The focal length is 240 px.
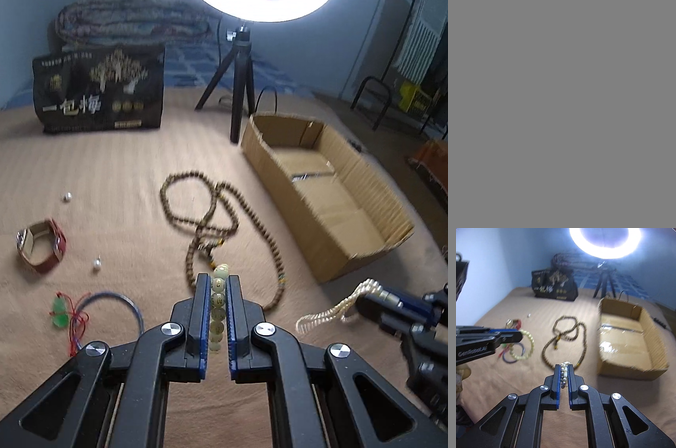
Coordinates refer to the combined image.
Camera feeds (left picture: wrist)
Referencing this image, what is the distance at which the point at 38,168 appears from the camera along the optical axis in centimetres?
28.0

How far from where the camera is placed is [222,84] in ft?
1.976

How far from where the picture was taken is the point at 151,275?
0.229 metres

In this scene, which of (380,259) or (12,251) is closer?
(12,251)

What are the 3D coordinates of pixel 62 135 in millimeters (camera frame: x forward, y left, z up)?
(336, 280, 154)

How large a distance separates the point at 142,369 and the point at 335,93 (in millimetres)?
2366

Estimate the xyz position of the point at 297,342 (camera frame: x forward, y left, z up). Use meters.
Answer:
(0.073, -0.025, -0.040)

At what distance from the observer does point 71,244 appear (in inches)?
8.95

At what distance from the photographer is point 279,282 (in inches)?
9.89

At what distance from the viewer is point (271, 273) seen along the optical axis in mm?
257

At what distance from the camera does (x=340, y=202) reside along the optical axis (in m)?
0.350

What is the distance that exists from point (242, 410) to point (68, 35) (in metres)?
1.244

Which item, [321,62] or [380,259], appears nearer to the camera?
[380,259]

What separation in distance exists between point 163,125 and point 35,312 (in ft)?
1.163

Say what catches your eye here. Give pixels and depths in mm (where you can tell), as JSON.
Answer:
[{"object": "black printed bag", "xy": [99, 89], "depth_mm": 313}, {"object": "ring-light tripod", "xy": [239, 85]}, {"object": "pale yellow-green bead bracelet", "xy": [217, 310]}, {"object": "long brown bead necklace", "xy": [215, 228]}, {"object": "open cardboard box", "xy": [326, 204], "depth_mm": 340}, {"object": "blue bangle", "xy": [121, 307]}]

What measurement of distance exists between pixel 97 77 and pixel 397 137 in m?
2.264

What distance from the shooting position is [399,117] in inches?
75.39

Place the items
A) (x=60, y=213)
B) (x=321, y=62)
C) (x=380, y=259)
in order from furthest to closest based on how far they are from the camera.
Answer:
1. (x=321, y=62)
2. (x=380, y=259)
3. (x=60, y=213)
